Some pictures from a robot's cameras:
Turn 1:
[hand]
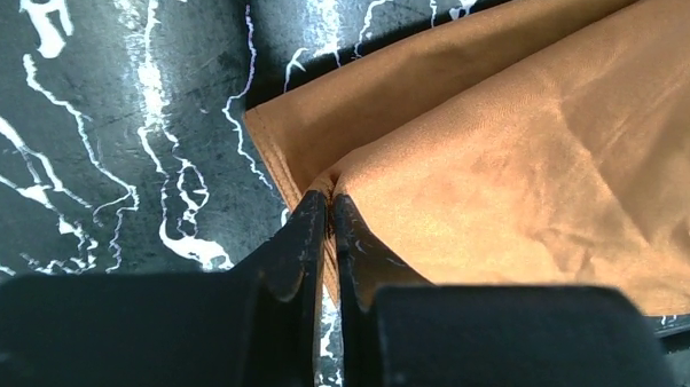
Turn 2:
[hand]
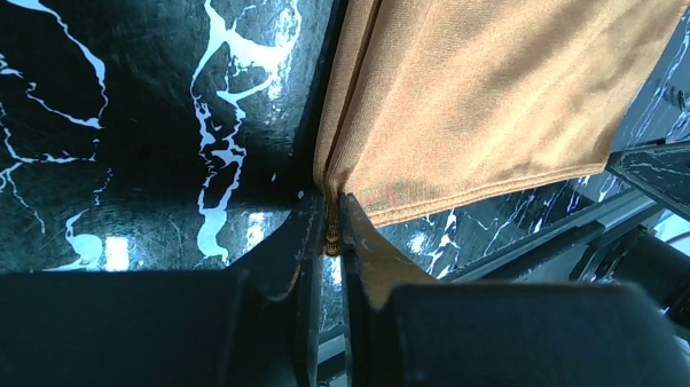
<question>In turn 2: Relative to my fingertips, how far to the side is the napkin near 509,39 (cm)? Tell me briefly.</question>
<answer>Around 7 cm right.</answer>
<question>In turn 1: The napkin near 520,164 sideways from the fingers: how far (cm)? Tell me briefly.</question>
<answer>Best guess: 9 cm right.</answer>
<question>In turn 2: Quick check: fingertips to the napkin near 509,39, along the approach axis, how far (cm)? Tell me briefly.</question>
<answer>Roughly 6 cm ahead of the tips.</answer>
